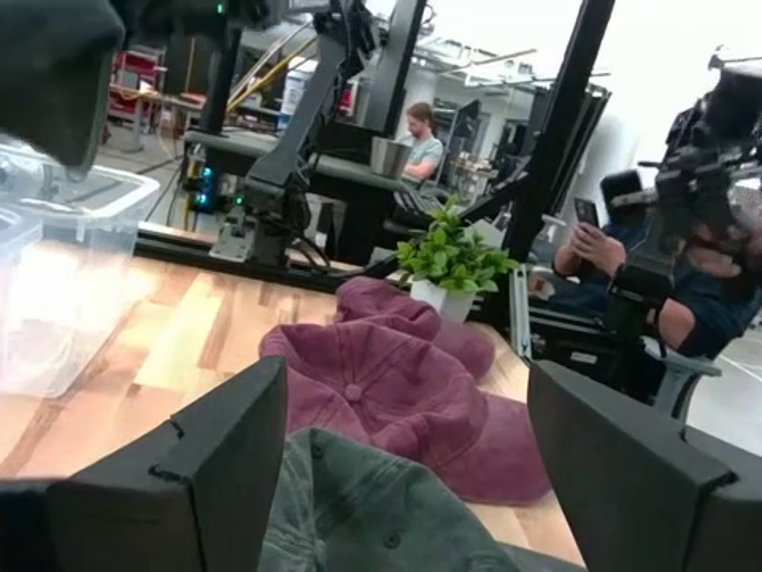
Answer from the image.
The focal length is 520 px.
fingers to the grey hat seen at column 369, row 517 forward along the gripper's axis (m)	0.132
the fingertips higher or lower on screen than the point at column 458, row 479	higher
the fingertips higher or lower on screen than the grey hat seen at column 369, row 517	higher
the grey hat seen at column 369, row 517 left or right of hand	left
